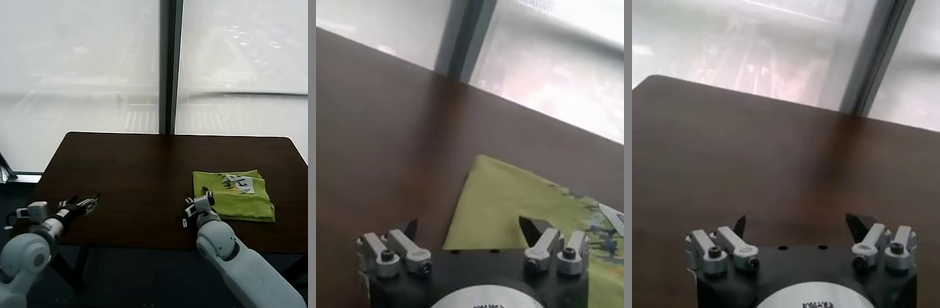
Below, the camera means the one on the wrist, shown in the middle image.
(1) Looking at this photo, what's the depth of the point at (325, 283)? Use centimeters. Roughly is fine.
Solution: 16 centimeters.
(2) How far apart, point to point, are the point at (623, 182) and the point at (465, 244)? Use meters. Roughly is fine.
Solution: 0.27 meters.
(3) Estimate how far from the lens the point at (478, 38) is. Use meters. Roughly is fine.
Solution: 0.70 meters.
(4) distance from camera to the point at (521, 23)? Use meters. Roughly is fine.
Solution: 0.68 meters.
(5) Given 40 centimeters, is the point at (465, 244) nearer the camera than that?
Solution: Yes.
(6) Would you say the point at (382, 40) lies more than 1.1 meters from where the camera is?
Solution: No.
